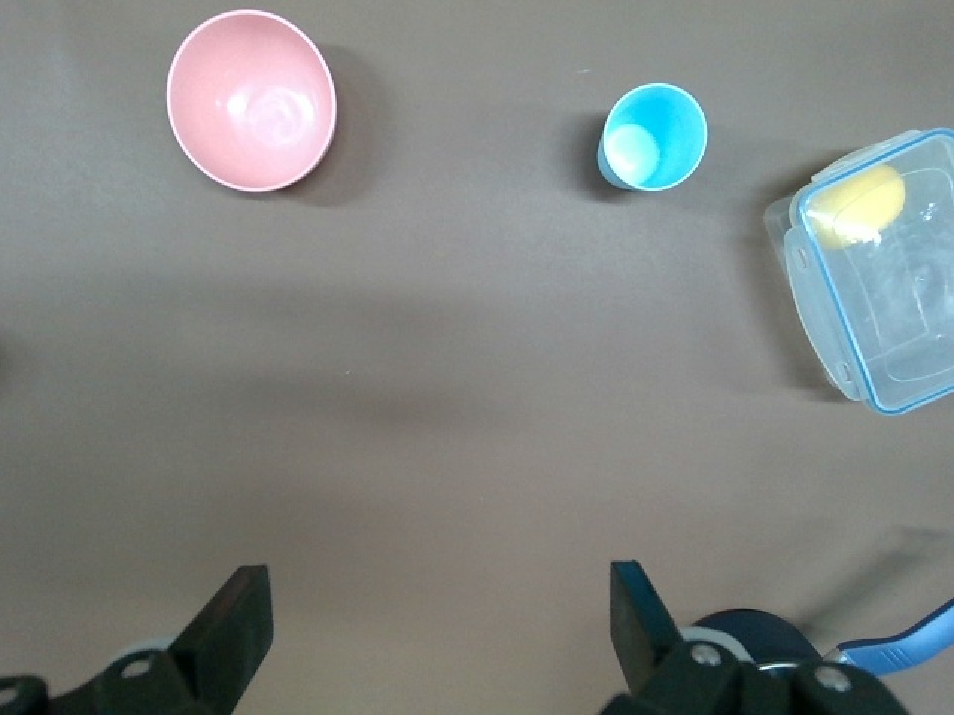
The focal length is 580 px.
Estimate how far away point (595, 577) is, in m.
0.579
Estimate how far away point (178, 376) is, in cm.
54.5
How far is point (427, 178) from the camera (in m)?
0.508
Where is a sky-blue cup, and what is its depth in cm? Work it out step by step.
Pixel: (653, 137)
Edges: (652, 84), (652, 189)
Size in the image = 189 - 84 = 105 px
Actual size ≈ 8.1 cm
Distance from the camera = focal length × actual size / size in the image = 580 × 8.1 / 105 = 44.7 cm
